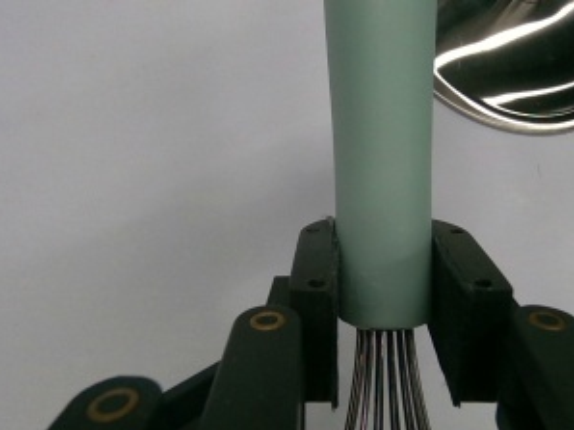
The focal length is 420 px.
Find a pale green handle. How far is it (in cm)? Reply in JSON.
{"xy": [378, 29], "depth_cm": 7.5}
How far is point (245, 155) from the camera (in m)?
0.182
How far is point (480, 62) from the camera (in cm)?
21.3
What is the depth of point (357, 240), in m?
0.089
